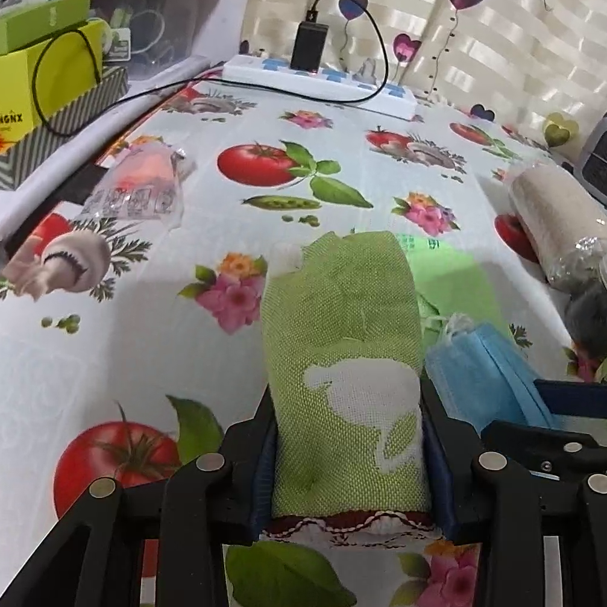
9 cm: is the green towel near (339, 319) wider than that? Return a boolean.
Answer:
false
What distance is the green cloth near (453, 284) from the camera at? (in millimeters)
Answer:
Its depth is about 230 mm.
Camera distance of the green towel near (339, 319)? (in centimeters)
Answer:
It's roughly 11.3 cm from the lens.
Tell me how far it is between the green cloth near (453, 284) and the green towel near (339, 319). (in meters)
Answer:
It's about 0.137 m.
